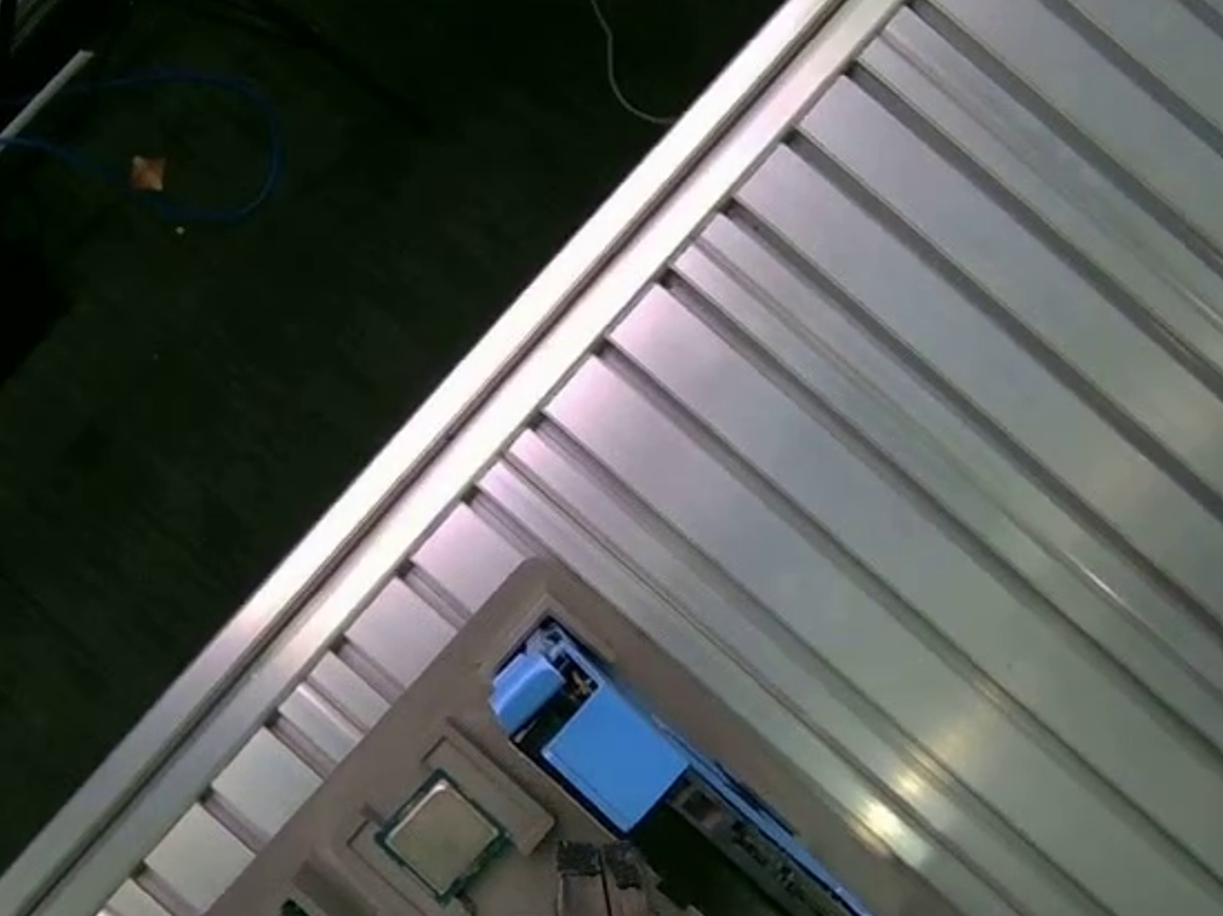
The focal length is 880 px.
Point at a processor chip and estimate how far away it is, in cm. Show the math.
Location: (443, 837)
Endpoints: (408, 806), (476, 869)
Size in the image = √((476 − 408)² + (869 − 806)²) = 93 px
Physical size ≈ 3.5 cm
Distance from the camera = focal length × physical size ÷ size in the image = 880 × 3.5 ÷ 93 = 33.1 cm
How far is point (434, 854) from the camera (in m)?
0.326
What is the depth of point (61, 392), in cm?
117.0
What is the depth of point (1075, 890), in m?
0.348
